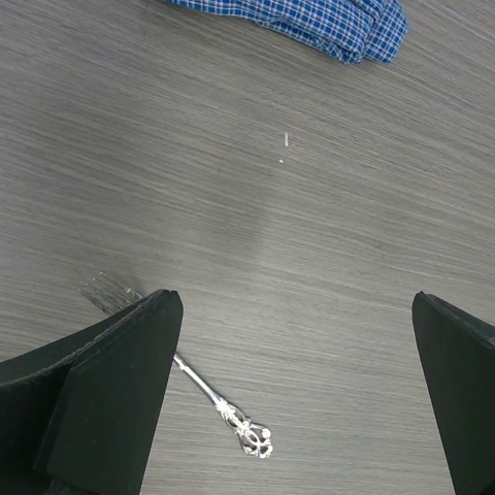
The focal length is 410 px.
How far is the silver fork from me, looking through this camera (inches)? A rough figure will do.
11 inches.
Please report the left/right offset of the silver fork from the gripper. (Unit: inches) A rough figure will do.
6 inches to the left.
